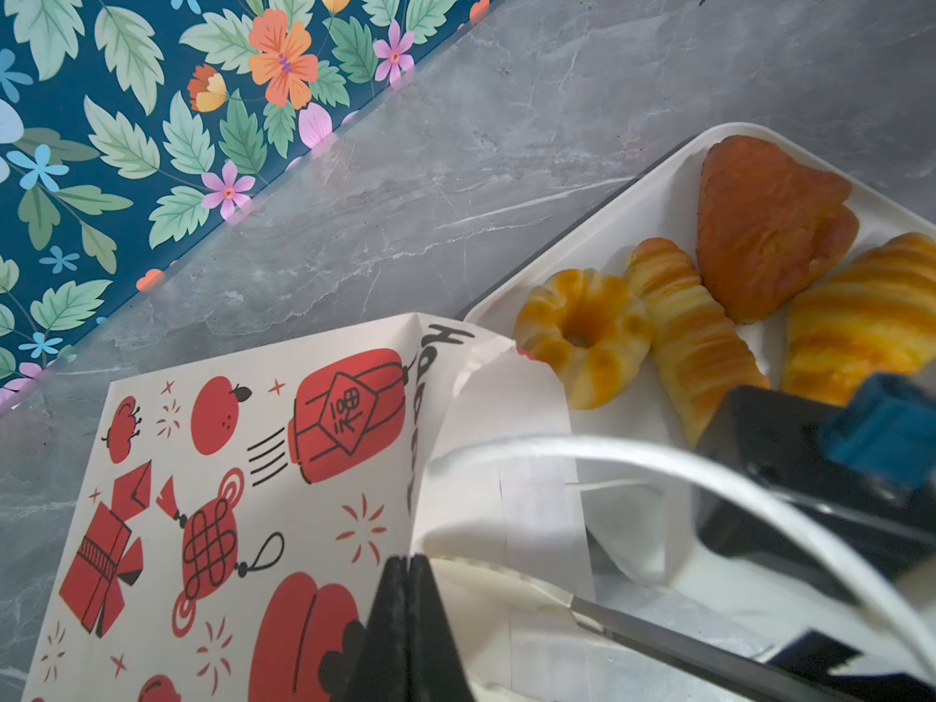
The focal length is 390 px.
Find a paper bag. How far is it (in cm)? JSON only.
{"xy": [247, 510], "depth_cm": 19.2}
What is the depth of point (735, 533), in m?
0.082
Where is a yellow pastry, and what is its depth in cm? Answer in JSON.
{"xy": [582, 327], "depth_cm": 27.3}
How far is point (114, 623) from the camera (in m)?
0.213
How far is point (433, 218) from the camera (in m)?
0.378
